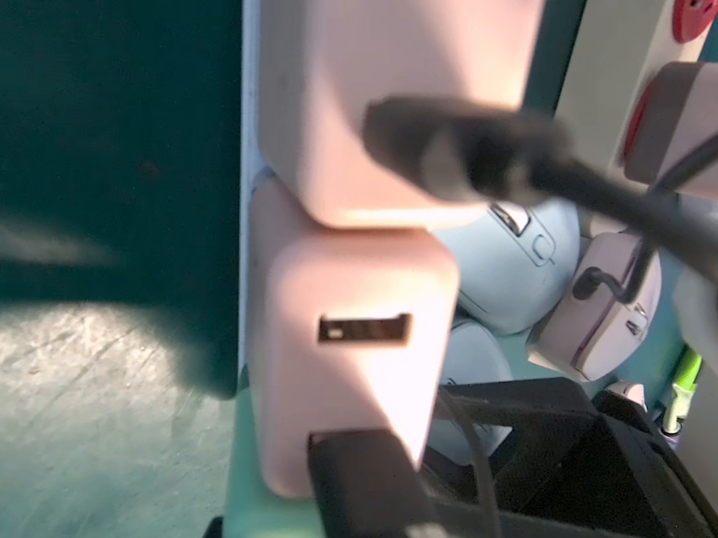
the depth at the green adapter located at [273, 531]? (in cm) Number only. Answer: 6.6
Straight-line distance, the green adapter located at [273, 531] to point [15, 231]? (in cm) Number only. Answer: 8.0
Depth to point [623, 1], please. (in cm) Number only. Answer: 18.0
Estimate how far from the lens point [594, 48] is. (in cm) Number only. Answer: 18.9
